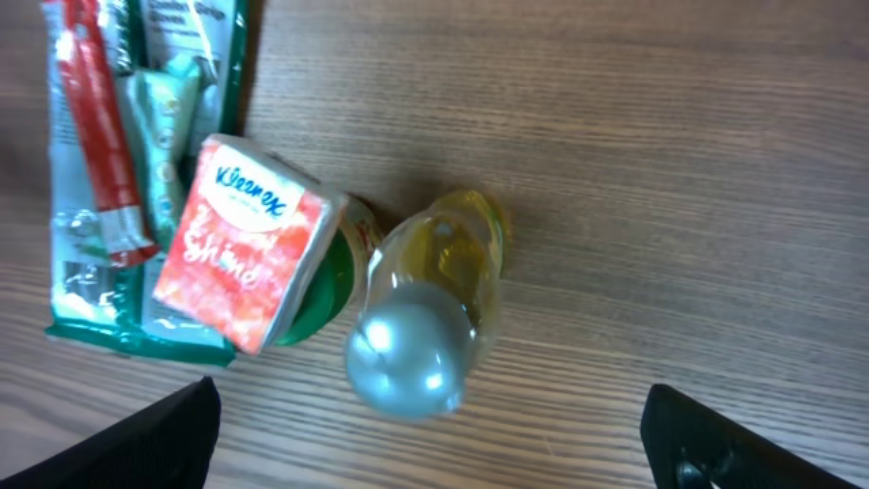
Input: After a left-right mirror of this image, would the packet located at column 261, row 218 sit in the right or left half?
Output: right
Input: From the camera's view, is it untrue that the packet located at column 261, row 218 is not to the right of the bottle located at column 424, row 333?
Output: no
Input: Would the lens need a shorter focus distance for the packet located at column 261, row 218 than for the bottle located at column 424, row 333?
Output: no
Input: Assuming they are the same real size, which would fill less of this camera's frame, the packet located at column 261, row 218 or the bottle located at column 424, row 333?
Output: the packet
